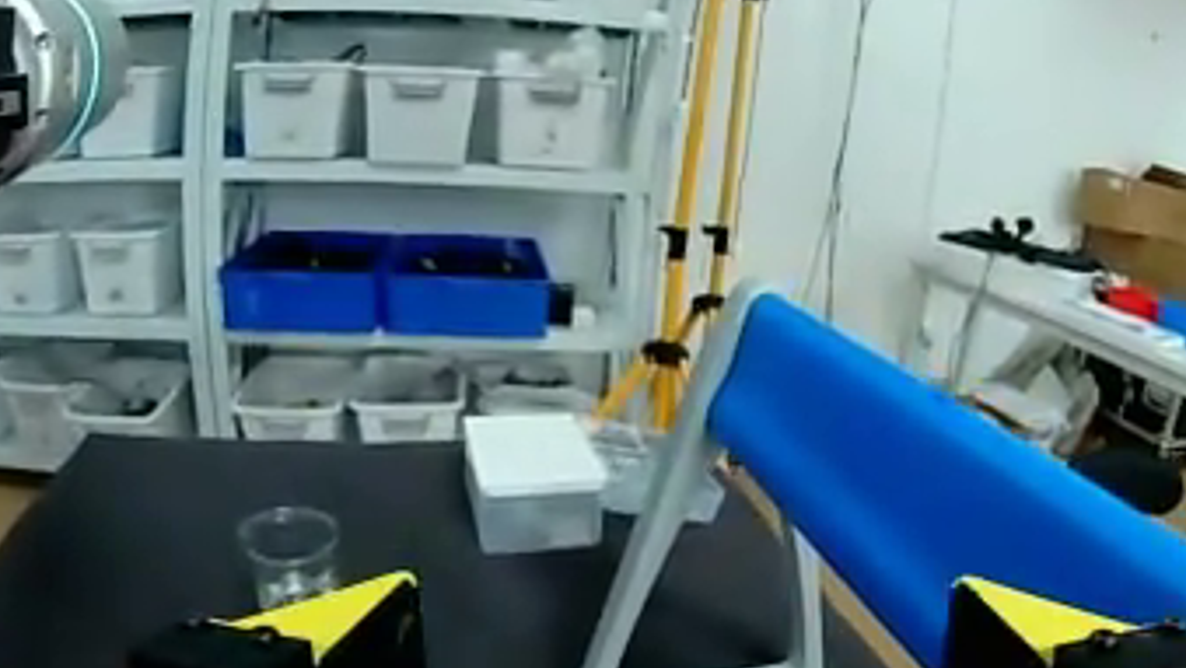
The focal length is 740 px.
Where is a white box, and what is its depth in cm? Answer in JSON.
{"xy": [530, 473], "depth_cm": 56.9}
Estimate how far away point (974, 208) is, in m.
2.87
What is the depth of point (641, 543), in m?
0.37
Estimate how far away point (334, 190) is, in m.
2.08
